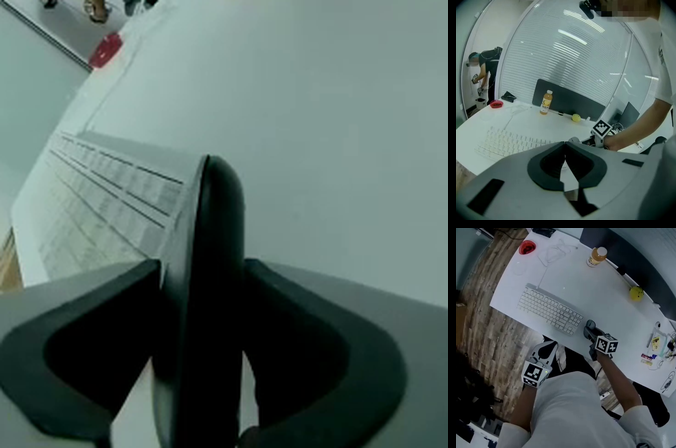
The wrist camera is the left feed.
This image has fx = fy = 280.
<question>Would you say point (429, 81) is behind point (316, 50), depth-wise, from the camera's view? (yes/no)</question>
<answer>No.</answer>
<question>Can you estimate how far point (6, 8) is from point (316, 50), in centimetres? Roughly is fine.</question>
<answer>Estimated: 162 cm.</answer>
<question>Point (6, 8) and point (87, 100): which of them is farther from the lens?</question>
<answer>Point (6, 8) is further away.</answer>
<question>Please tell me the depth of point (4, 269) as seen from the camera. Report lengths in centimetres. Roughly is fine.</question>
<answer>Maybe 145 cm.</answer>
